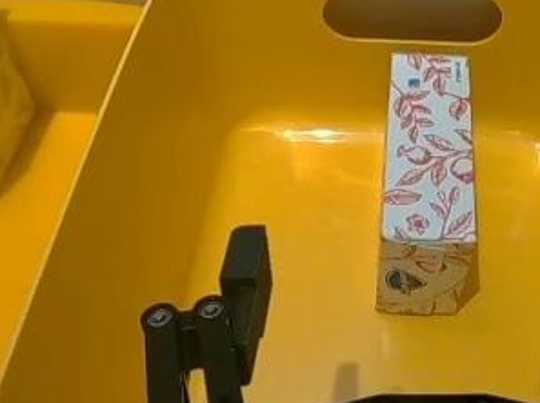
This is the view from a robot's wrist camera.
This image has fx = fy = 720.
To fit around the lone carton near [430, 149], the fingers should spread 4cm.
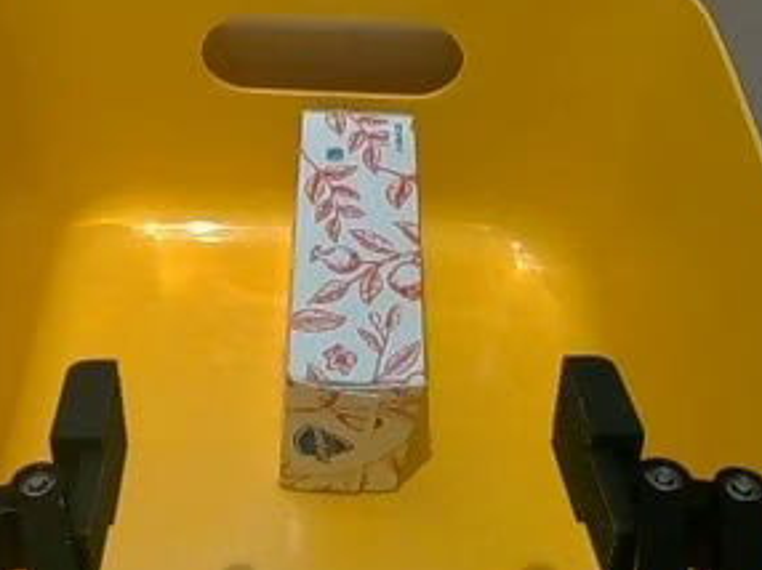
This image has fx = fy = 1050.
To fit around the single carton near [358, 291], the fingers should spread 4cm.
